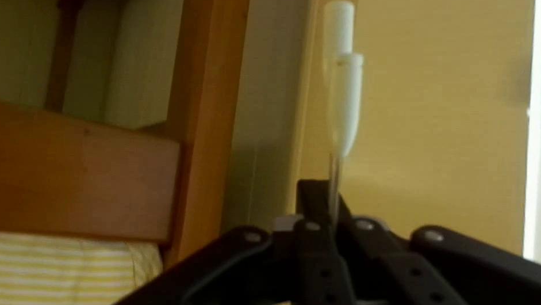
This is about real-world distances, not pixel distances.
[INFO] est. distance the spot at pixel (x=19, y=82) to the spot at pixel (x=12, y=106): 102.8cm
[INFO] the spot at pixel (x=496, y=172) z-depth: 26.8cm
[INFO] the spot at pixel (x=195, y=117) depth (from camera): 38.7cm
[INFO] larger camera distance the spot at pixel (x=12, y=106) or the spot at pixel (x=19, y=82): the spot at pixel (x=19, y=82)
[INFO] camera-to-spot at pixel (x=424, y=143) distance: 30.7cm
[INFO] real distance the spot at pixel (x=496, y=172) to the spot at pixel (x=195, y=117): 24.3cm
[INFO] the spot at pixel (x=502, y=191) depth (from camera): 26.4cm
